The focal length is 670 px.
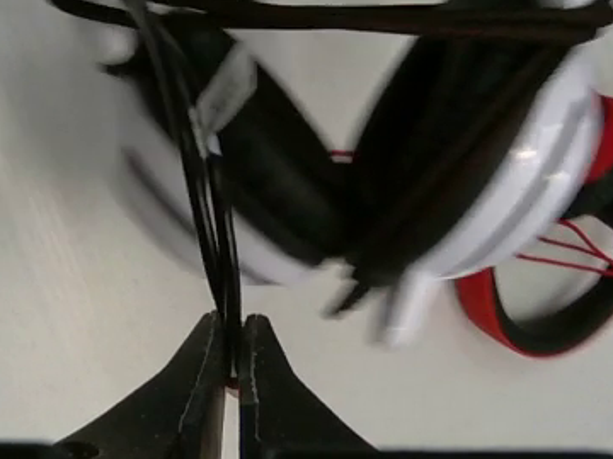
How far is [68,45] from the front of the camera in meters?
0.313

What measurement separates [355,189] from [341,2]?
0.711 feet

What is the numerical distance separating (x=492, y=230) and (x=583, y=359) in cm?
42.0

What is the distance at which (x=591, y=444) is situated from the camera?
591mm

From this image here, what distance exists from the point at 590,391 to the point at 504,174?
1.498 ft

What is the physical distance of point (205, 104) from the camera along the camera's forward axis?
17.2cm

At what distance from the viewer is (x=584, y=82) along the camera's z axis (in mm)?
193

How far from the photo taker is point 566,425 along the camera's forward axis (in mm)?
567

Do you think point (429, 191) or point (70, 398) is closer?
point (429, 191)

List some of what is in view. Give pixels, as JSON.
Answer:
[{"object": "thin black cable", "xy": [205, 162]}]

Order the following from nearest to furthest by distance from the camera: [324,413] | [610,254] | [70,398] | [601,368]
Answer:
[324,413]
[70,398]
[610,254]
[601,368]

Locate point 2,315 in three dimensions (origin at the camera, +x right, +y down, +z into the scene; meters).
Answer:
(-0.149, 0.042, 0.315)

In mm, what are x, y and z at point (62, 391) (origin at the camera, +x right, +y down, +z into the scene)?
(-127, 85, 336)

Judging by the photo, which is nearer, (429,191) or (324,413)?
(324,413)

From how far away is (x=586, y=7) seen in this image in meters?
0.185

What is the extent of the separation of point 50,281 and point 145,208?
0.157m

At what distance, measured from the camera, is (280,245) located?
195mm

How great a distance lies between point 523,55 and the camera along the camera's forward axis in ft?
0.612
